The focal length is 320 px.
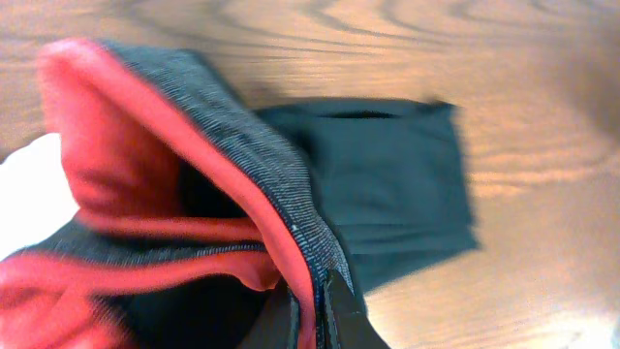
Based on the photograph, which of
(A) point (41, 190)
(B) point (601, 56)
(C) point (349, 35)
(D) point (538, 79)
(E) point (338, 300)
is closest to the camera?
(E) point (338, 300)

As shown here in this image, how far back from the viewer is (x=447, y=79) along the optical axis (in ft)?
1.287

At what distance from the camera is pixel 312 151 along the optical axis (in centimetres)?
32.8

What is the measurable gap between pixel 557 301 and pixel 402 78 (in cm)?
33.4

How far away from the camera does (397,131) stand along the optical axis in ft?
1.173

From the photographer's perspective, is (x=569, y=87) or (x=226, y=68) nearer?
(x=226, y=68)

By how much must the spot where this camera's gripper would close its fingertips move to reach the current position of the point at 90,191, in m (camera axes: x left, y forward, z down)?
(0.106, 0.055, -0.026)

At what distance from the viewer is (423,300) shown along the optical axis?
34.3cm

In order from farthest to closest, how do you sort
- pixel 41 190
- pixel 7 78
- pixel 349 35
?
pixel 349 35 → pixel 7 78 → pixel 41 190

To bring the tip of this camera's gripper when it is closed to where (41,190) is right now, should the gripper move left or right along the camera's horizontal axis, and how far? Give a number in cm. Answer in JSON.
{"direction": "left", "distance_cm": 20.8}

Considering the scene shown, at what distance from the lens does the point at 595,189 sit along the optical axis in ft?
1.390

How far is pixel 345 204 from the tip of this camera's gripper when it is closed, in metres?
0.231

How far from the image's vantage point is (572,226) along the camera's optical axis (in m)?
0.406

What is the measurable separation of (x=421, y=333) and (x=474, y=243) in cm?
11.9

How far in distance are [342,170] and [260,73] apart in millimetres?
136

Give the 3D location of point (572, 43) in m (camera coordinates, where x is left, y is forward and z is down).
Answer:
(-0.378, 0.453, -0.191)

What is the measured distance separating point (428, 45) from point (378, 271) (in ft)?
0.928

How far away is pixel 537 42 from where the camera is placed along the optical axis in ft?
1.434

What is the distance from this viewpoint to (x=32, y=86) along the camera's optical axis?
0.284 m

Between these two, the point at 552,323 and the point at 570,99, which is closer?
the point at 552,323

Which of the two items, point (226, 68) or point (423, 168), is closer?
point (226, 68)

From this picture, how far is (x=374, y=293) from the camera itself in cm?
33.2

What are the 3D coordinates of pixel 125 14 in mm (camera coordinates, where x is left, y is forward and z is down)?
(188, 313, -161)

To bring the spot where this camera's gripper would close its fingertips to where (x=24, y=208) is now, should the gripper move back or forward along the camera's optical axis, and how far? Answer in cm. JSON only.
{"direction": "forward", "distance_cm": 13.7}

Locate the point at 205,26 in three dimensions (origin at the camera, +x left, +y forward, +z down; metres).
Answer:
(0.112, 0.330, -0.156)

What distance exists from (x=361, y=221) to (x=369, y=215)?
0.010 metres

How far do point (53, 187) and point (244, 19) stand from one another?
0.241 m
